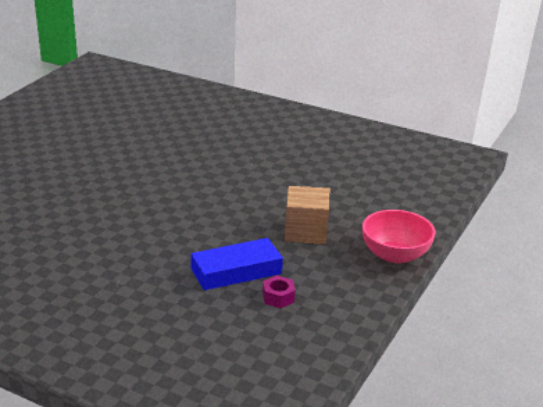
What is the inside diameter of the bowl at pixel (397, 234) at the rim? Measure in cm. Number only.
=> 7.5
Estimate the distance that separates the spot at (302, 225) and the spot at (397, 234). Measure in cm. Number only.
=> 11.3
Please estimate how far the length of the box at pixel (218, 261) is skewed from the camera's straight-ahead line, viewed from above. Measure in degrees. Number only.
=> 65
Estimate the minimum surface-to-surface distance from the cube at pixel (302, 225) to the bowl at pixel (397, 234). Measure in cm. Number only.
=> 4.0
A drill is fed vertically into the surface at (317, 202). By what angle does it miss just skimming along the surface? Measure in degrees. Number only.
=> 88
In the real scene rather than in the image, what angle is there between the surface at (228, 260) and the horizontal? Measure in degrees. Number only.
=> 1
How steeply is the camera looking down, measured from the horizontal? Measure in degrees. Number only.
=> 31
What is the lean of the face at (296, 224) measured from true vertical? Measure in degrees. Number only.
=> 0
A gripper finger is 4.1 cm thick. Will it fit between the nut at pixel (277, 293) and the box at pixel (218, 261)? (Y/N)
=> N
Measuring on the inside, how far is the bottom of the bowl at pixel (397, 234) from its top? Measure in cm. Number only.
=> 3.1
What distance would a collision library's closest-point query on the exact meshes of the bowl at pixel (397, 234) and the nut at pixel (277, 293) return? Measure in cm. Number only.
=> 10.4
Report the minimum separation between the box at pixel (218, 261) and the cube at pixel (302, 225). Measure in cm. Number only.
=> 3.4
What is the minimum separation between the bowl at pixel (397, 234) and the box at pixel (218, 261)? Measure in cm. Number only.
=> 9.8
